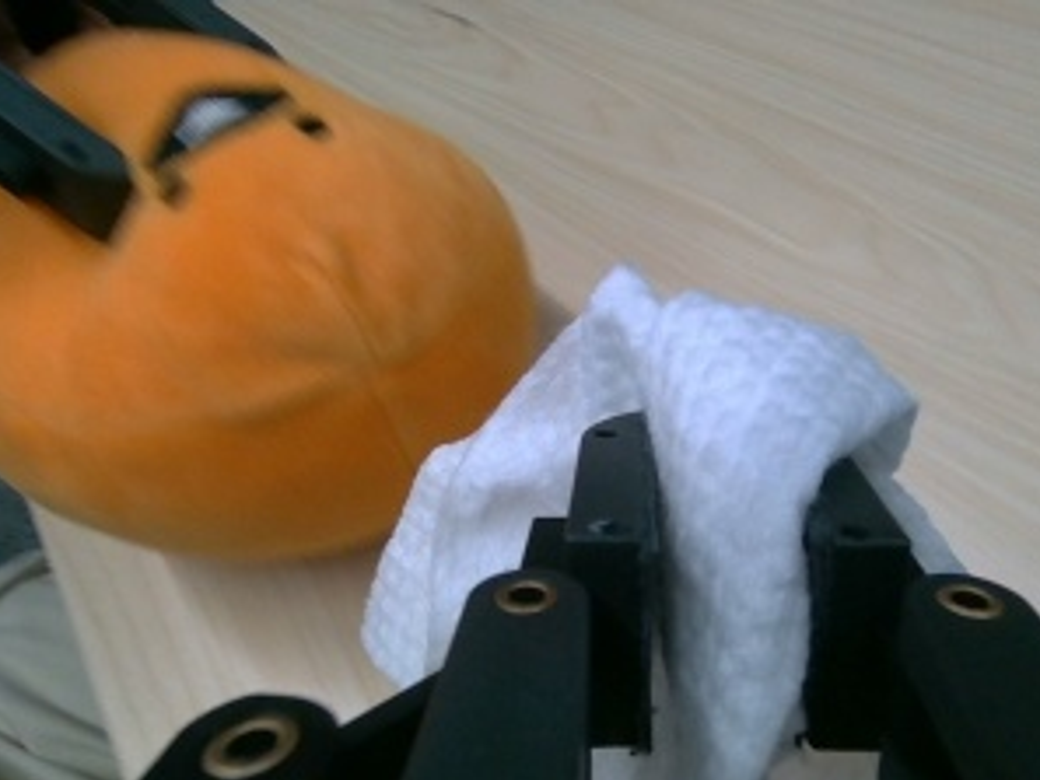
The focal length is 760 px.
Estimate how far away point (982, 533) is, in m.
0.172
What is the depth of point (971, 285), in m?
0.223
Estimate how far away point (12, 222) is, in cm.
14.2
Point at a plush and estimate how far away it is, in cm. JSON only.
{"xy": [211, 372], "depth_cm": 12.7}
